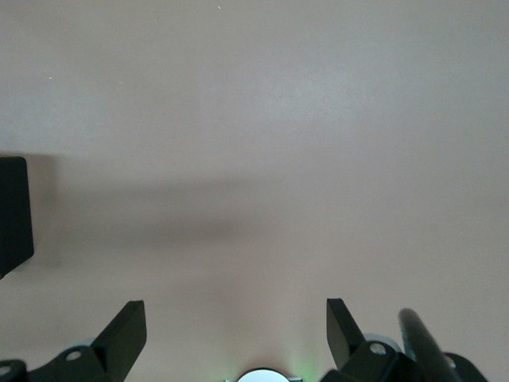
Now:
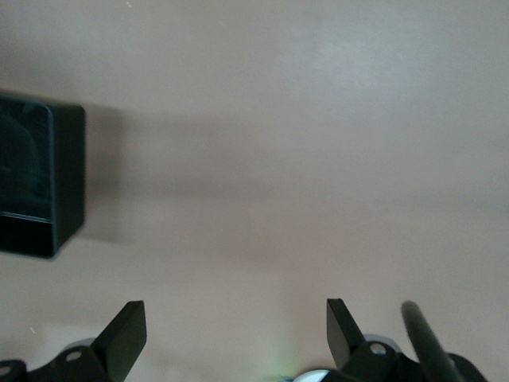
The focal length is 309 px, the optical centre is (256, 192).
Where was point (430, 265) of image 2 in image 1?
[332, 257]
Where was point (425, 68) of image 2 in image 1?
[283, 94]
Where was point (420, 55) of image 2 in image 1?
[276, 85]
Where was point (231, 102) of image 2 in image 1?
[138, 140]
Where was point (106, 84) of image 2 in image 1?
[40, 139]
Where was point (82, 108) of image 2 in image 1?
[23, 158]
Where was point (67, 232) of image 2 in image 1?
[14, 260]
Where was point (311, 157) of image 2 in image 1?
[208, 175]
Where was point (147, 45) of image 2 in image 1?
[68, 106]
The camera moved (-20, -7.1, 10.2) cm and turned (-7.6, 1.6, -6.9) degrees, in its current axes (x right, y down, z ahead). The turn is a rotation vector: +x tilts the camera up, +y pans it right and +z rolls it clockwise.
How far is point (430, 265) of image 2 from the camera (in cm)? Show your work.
In image 1: (332, 257)
Lens distortion: small
Corrected for the turn = (332, 257) rotated by (7.6, -1.6, 6.9) degrees = (316, 223)
Shift in x = 316 − 430 = -114 px
Pixels from centre = 316 − 256 = 60 px
Depth = (focal length × move right − pixels from centre × move ahead) ÷ shift = (309 × (-20) − 60 × 10.2) ÷ (-114) = (-6180 − 612) ÷ (-114) = -6792 ÷ (-114) = 59.6 cm
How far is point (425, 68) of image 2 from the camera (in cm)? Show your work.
In image 1: (283, 94)
Lens distortion: small
Corrected for the turn = (283, 94) rotated by (7.6, -1.6, 6.9) degrees = (290, 51)
Shift in x = 290 − 425 = -135 px
Pixels from centre = 290 − 256 = 34 px
Depth = (focal length × move right − pixels from centre × move ahead) ÷ shift = (309 × (-20) − 34 × 10.2) ÷ (-135) = (-6180 − 346.8) ÷ (-135) = -6526.8 ÷ (-135) = 48.3 cm
